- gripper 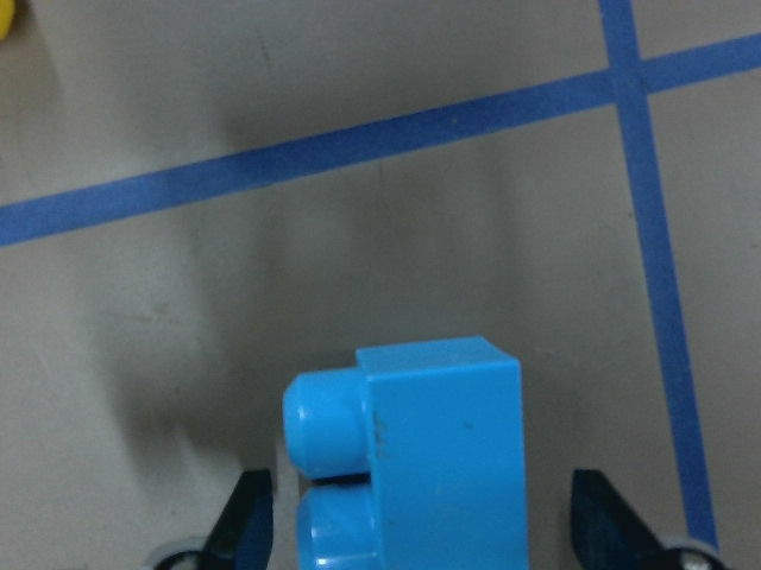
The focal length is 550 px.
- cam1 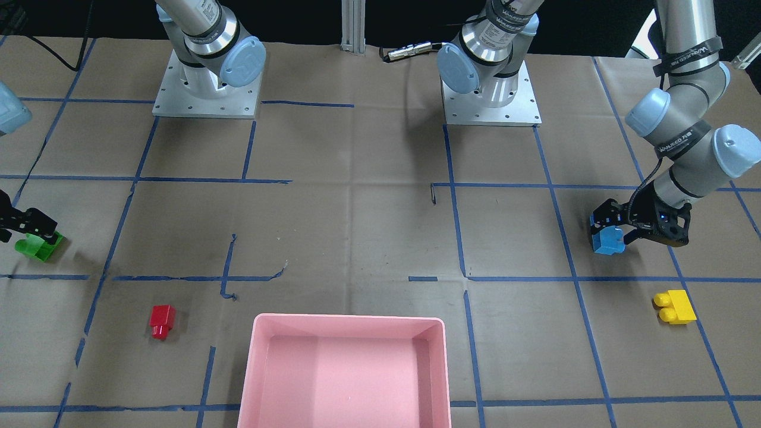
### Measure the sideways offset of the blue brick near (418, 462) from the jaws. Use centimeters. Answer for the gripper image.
0.4 centimeters left

